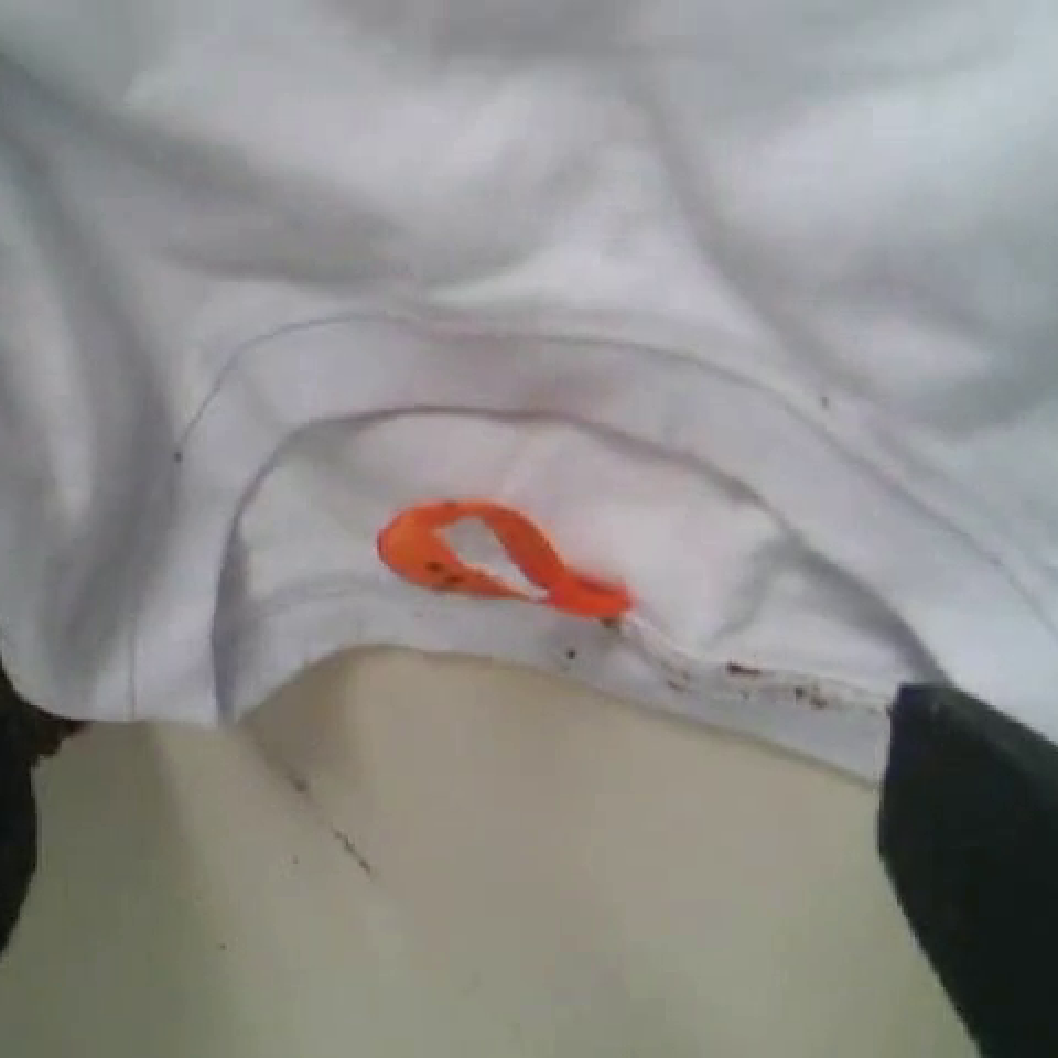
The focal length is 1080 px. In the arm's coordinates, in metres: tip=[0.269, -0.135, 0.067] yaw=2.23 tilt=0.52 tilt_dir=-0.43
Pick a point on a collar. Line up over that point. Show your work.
Collar: at (472, 417)
Going straight down, the gripper lands at: (679, 427)
Error right in the image: about -0.039 m
Error up in the image: about -0.010 m
Image right, in the arm's axes = (cos(yaw), sin(yaw)) = (cos(2.23), sin(2.23)) = (-0.612, 0.790)
Image up, in the arm's axes = (-sin(yaw), cos(yaw)) = (-0.790, -0.612)
Move = error right * image right + error up * image up = -0.039 * (-0.612, 0.790) + (-0.010) * (-0.790, -0.612) = (0.032, -0.025) m
Target = tip + move = (0.269, -0.135) + (0.032, -0.025) = (0.301, -0.160) m
Distance to move = sqrt(0.032^2 + (-0.025)^2) = 0.041 m
Lined up to begin with (within 0.02 m)? 0.041 >= 0.02, so no
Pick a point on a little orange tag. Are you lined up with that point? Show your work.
Little orange tag: at (497, 554)
Going straight down, the gripper lands at: (679, 427)
Error right in the image: about -0.031 m
Error up in the image: about -0.037 m
Image right, in the arm's axes = (cos(yaw), sin(yaw)) = (cos(2.23), sin(2.23)) = (-0.612, 0.790)
Image up, in the arm's axes = (-sin(yaw), cos(yaw)) = (-0.790, -0.612)
Move = error right * image right + error up * image up = -0.031 * (-0.612, 0.790) + (-0.037) * (-0.790, -0.612) = (0.048, -0.002) m
Target = tip + move = (0.269, -0.135) + (0.048, -0.002) = (0.317, -0.137) m
Distance to move = sqrt(0.048^2 + (-0.002)^2) = 0.048 m
Lined up (within 0.02 m)? 0.048 >= 0.02, so no
